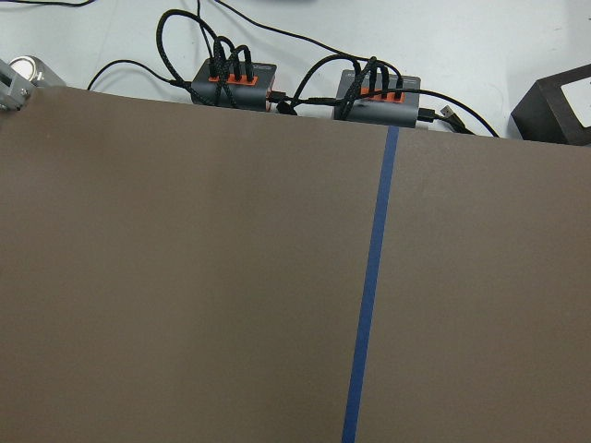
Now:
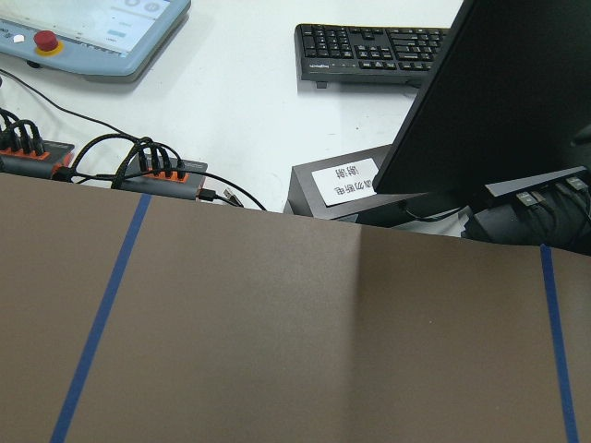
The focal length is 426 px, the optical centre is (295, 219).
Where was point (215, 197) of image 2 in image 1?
[435, 117]
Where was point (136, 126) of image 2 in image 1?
[331, 36]
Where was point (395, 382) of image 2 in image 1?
out of view
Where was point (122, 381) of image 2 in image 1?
[403, 321]
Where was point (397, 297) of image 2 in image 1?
out of view
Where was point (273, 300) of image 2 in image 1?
[544, 244]
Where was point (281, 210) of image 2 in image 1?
[504, 129]
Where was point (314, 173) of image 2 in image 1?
[564, 87]
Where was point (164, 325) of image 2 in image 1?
[433, 268]
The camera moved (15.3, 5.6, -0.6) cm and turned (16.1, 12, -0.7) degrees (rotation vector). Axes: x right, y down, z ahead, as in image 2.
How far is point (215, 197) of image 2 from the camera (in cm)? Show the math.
Match in image 1: (435, 117)
Lens distortion: small
With the camera's turn undone = (435, 117) rotated by (-16.1, -12, 0.7) degrees = (339, 242)
Shift in x = 339 - 215 = 124 px
Pixels from centre = 339 - 295 = 44 px
Depth = (focal length * move right - pixels from centre * move ahead) / shift = (426 * 15.3 - 44 * (-0.6)) / 124 = (6517.8 - (-26.4)) / 124 = 6544.2 / 124 = 52.8 cm
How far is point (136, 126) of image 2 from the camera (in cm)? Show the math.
Match in image 1: (331, 36)
Lens distortion: small
With the camera's turn undone = (331, 36) rotated by (-16.1, -12, 0.7) degrees = (243, 165)
Shift in x = 243 - 136 = 107 px
Pixels from centre = 243 - 295 = -52 px
Depth = (focal length * move right - pixels from centre * move ahead) / shift = (426 * 15.3 - (-52) * (-0.6)) / 107 = (6517.8 - 31.2) / 107 = 6486.6 / 107 = 60.6 cm
